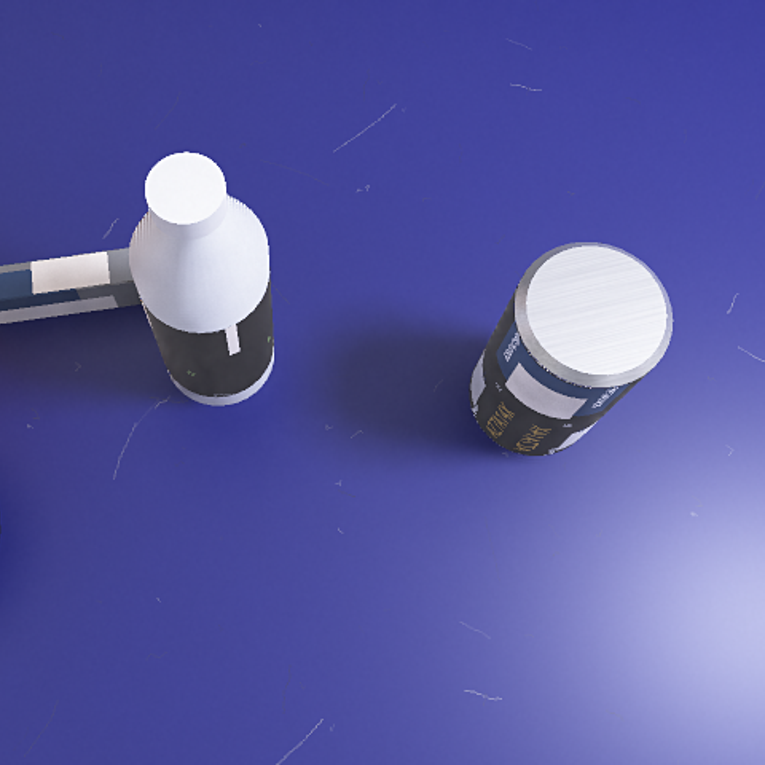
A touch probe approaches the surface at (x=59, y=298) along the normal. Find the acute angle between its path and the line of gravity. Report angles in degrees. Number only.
88

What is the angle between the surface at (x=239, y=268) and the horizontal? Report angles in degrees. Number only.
65

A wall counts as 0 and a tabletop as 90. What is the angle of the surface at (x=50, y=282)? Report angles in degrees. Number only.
89

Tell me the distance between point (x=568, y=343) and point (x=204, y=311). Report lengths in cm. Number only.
15.0

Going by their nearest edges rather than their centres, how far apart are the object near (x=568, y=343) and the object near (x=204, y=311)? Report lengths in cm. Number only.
10.5

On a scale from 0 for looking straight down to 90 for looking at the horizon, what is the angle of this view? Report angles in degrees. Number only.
19

